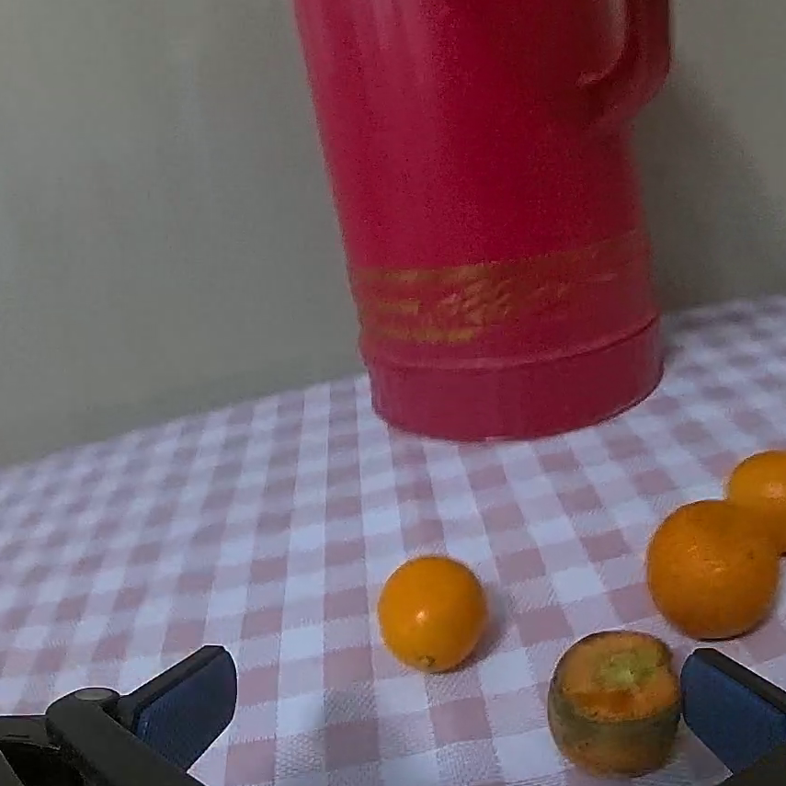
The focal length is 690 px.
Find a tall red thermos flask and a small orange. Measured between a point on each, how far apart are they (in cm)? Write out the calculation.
Tall red thermos flask: pixel (477, 66), depth ≈ 22.5 cm
Small orange: pixel (431, 601), depth ≈ 18.3 cm
Gap in the image plane ≈ 19.0 cm
Depth gap = 22.5 - 18.3 = 4.2 cm
Straight-line distance = √(gap in the image plane² + depth gap²) = √(19.0² + 4.2²) = 19.5 cm
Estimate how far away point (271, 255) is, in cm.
39.0
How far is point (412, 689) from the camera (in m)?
0.19
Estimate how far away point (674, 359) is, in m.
0.35
